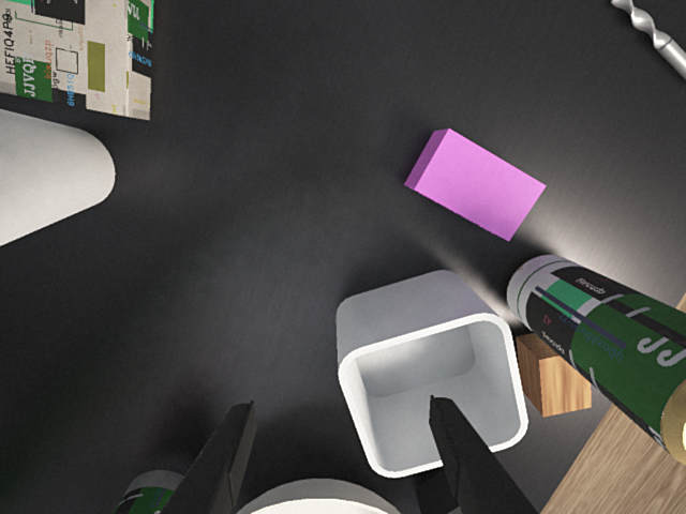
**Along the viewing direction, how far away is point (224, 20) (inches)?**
8.1 in from the camera.

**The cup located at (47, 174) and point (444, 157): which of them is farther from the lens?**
Point (444, 157) is further away.

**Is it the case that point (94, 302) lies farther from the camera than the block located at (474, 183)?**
Yes

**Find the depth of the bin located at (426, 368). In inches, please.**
Estimated at 10.8 in.

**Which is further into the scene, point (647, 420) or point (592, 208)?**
Point (592, 208) lies farther out.

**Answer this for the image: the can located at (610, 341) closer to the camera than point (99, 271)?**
Yes

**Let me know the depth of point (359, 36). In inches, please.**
8.3 in from the camera.

